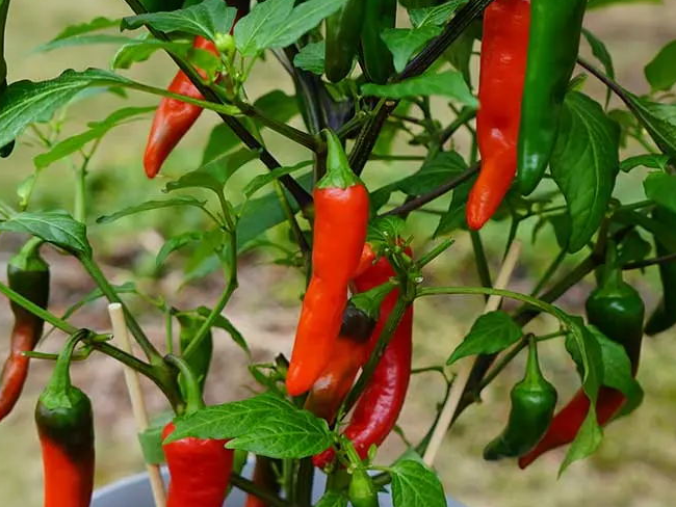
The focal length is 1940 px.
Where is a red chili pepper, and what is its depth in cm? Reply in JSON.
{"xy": [328, 267], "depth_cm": 62.2}
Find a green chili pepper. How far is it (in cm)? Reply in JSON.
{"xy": [555, 11], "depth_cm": 57.8}
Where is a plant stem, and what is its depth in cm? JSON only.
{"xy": [9, 293], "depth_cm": 69.0}
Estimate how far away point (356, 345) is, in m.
0.668
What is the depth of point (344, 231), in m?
0.616
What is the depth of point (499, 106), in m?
0.634
